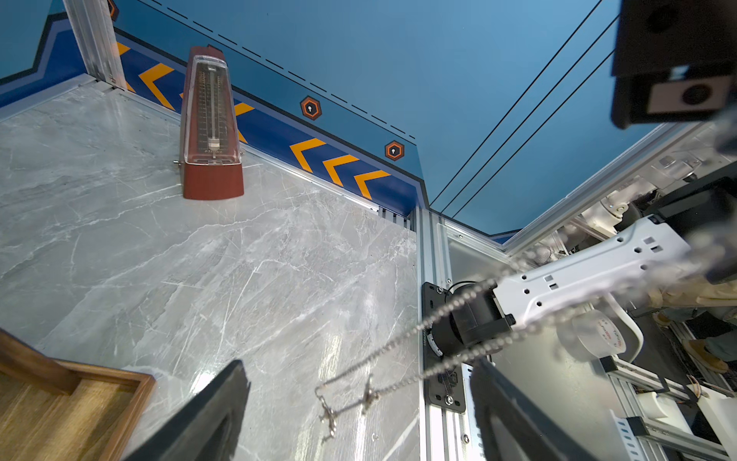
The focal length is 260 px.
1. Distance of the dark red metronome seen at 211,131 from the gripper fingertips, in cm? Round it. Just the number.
40
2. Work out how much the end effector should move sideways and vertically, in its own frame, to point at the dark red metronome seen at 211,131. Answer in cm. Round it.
22 left, 3 up
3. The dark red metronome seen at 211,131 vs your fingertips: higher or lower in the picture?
higher
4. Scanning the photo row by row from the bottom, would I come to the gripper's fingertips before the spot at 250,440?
no
